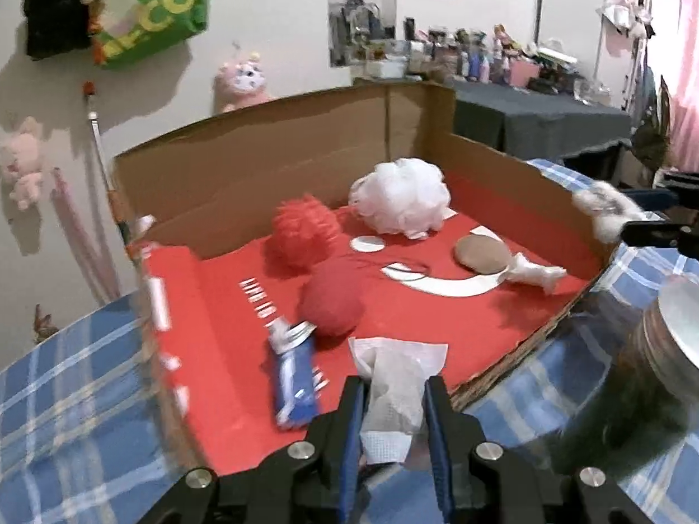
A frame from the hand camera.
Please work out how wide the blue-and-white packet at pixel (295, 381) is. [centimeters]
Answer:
about 3 centimeters
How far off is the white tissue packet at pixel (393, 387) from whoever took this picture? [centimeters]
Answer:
about 11 centimeters
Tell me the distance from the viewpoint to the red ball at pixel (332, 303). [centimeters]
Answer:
about 23 centimeters
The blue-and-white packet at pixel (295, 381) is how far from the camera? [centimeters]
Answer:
about 20 centimeters
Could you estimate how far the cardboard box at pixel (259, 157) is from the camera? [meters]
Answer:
about 0.29 meters
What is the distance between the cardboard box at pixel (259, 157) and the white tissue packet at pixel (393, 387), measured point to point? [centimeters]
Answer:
about 27 centimeters
